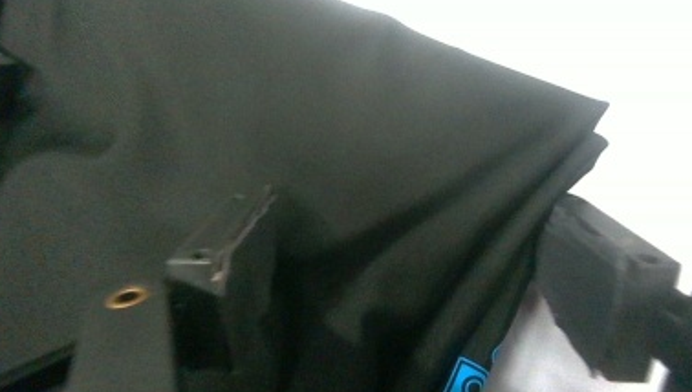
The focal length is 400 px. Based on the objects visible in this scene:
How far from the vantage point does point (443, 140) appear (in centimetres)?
9.3

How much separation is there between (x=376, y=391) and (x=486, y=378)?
0.087 feet

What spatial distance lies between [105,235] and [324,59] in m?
0.087

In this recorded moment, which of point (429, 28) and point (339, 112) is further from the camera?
point (429, 28)

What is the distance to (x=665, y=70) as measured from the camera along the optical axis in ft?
0.371

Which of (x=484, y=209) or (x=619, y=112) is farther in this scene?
(x=619, y=112)

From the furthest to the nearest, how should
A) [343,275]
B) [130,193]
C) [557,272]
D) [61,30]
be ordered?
[61,30] → [130,193] → [343,275] → [557,272]

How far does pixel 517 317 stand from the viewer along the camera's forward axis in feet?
0.260

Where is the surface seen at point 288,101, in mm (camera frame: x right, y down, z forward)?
(-16, -26, 110)

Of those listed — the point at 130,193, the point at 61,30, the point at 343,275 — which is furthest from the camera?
the point at 61,30

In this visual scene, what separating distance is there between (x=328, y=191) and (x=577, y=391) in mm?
74

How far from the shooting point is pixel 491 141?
0.296ft

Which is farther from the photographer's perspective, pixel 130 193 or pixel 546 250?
pixel 130 193

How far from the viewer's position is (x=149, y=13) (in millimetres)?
139

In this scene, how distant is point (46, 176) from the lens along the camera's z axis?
0.454 feet

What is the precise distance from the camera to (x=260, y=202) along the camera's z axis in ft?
0.299

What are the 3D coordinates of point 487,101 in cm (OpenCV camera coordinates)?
(3.3, -2.2, 9.2)

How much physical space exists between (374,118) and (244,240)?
0.044 meters

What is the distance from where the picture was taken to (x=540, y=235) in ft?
0.269

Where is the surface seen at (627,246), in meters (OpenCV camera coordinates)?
(0.047, 0.008, 0.064)

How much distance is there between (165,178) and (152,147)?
0.012 m

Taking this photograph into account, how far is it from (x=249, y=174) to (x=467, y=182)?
2.34 inches

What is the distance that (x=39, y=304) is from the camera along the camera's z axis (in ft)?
0.425
